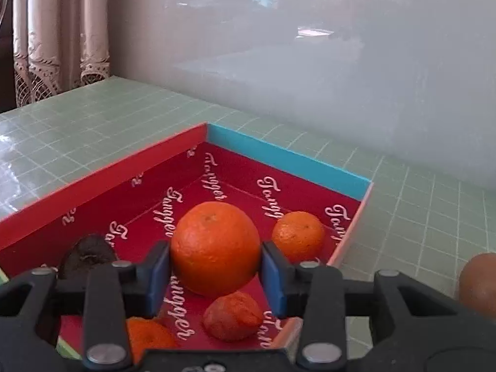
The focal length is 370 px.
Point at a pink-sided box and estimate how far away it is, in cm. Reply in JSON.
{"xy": [132, 202], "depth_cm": 28.7}
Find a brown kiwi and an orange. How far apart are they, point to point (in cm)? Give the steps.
Brown kiwi: pixel (489, 282), depth: about 19.3 cm
Orange: pixel (214, 246), depth: about 11.5 cm
Gap in the image plane: about 20.0 cm
Depth gap = 19.3 - 11.5 = 7.8 cm
Distance = sqrt(gap in the image plane^2 + depth gap^2) = sqrt(20.0^2 + 7.8^2) = 21.5 cm
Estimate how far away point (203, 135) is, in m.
0.341
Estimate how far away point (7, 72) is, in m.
0.698
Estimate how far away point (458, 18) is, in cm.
35.2
